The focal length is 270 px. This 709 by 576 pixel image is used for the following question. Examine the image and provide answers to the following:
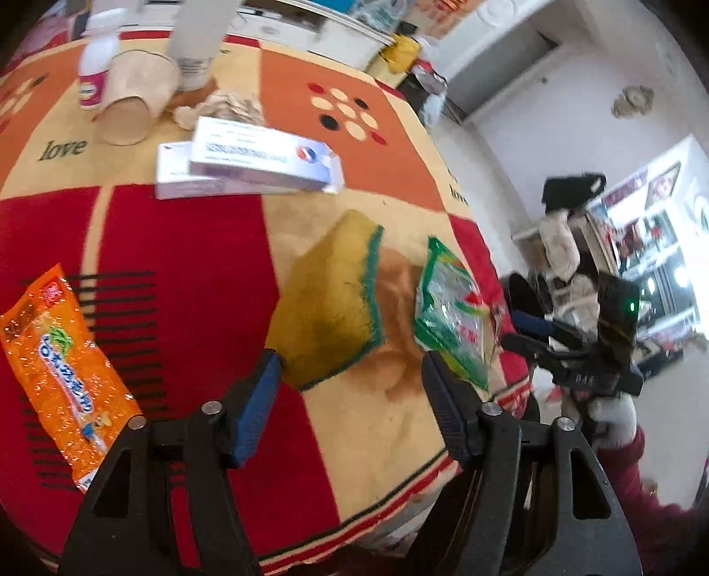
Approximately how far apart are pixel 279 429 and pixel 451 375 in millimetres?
108

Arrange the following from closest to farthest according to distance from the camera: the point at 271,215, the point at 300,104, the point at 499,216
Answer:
the point at 271,215 → the point at 300,104 → the point at 499,216

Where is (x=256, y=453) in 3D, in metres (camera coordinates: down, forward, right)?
(0.094, 0.132, -0.055)

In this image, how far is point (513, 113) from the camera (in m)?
2.285

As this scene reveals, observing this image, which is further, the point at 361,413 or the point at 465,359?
the point at 465,359

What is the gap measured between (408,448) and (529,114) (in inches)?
136.16

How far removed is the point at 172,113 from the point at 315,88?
0.719 feet

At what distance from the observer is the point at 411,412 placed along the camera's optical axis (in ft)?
0.657

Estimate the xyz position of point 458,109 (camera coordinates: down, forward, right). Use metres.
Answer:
(-2.559, 3.055, 1.518)

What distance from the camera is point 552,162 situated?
2.010m

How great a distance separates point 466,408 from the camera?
76 mm

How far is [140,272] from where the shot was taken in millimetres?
132

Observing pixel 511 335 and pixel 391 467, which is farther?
pixel 511 335

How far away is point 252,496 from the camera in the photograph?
11.9 cm

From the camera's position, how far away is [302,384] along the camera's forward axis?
0.396ft

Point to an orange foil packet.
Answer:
(62, 372)

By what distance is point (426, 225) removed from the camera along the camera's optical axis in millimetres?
309

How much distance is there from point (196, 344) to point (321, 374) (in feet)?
0.263
